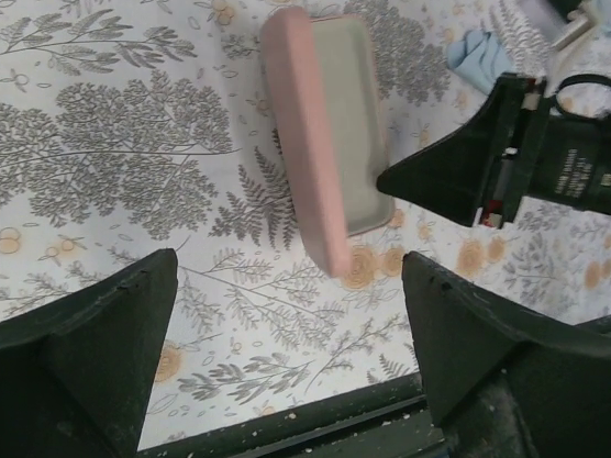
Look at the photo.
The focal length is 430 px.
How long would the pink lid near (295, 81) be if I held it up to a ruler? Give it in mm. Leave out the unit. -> 165
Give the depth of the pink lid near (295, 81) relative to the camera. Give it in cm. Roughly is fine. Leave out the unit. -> 25
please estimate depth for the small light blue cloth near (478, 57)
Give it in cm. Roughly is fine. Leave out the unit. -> 40
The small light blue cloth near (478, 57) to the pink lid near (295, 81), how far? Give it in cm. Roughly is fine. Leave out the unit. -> 24
